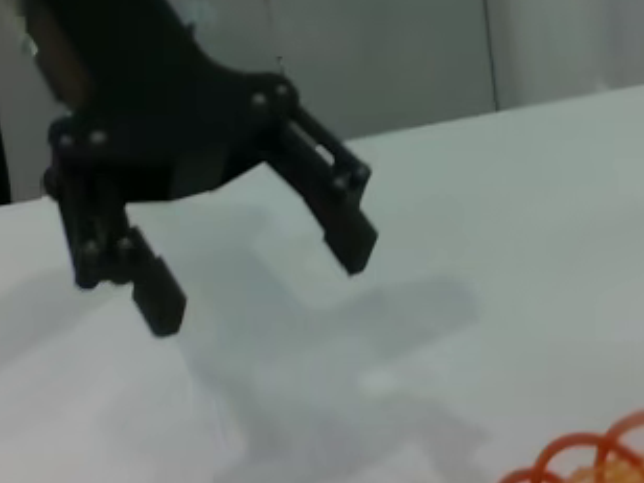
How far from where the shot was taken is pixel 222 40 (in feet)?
6.67

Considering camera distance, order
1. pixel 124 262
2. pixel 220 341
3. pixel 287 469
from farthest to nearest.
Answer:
1. pixel 220 341
2. pixel 287 469
3. pixel 124 262

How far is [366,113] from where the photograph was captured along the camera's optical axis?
2128mm

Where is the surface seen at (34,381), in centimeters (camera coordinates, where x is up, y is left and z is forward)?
(-6.1, 12.7, 57.0)

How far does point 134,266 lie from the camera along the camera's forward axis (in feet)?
1.27

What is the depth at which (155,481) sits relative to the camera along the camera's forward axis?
0.49 m

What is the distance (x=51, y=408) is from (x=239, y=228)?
17.4cm

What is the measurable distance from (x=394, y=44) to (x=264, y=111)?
1.69 meters

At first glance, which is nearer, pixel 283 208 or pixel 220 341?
pixel 220 341

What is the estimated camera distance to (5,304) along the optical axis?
0.64 metres

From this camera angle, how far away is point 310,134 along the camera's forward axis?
0.43 meters

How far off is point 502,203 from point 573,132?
4.20 inches

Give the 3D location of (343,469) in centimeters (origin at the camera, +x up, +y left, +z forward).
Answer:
(-8.6, -0.8, 48.6)

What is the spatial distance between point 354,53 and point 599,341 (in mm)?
1574

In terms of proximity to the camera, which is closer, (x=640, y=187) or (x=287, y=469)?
(x=287, y=469)

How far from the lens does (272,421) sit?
0.52 meters

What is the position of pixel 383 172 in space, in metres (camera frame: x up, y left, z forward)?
(0.040, -0.036, 0.734)

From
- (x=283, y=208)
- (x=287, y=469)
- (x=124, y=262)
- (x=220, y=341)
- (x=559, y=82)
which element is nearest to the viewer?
(x=124, y=262)

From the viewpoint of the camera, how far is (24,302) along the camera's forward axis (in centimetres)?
64.0

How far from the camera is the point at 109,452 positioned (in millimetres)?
515

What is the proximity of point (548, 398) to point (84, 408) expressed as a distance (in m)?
0.19

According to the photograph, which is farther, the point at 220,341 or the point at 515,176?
the point at 515,176

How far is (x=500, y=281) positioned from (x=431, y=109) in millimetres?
1565
